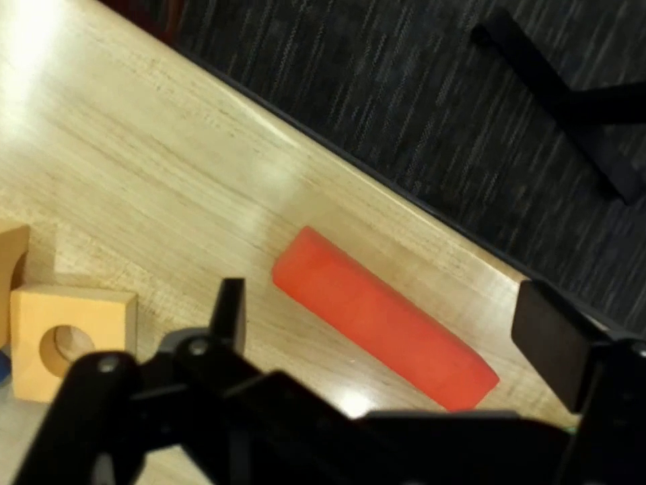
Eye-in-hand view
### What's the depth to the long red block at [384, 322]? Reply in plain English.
Roughly 0.30 meters.

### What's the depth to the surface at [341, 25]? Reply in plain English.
Roughly 1.30 meters.

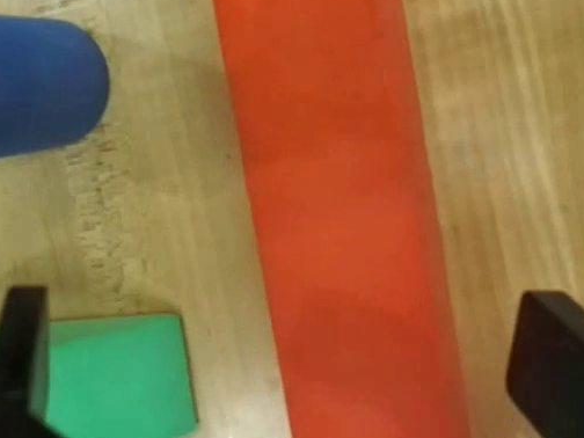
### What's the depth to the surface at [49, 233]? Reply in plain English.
Roughly 0.26 meters.

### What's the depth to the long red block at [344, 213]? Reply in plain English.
Roughly 0.20 meters.

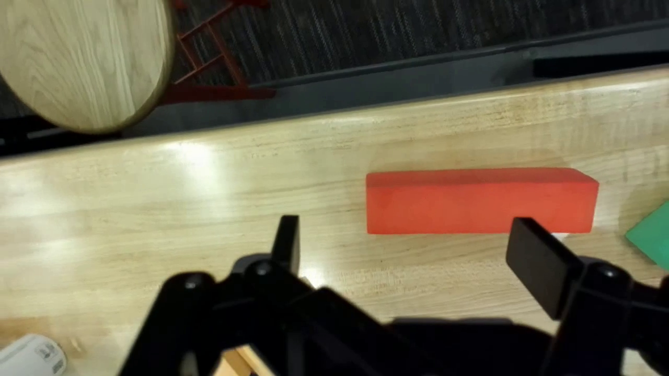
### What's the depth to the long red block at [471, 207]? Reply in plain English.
Roughly 0.26 meters.

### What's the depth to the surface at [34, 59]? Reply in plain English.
Roughly 0.68 meters.

